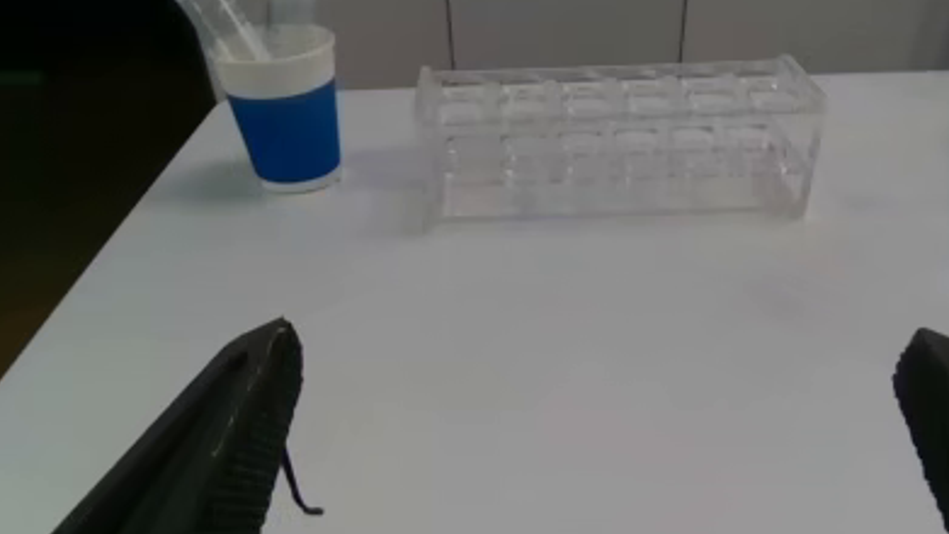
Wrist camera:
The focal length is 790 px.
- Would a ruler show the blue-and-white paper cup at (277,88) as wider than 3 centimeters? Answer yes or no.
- yes
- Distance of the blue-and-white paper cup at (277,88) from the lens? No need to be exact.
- Estimated at 48 centimeters.
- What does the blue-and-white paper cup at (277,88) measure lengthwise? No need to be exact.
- Approximately 10 centimeters.
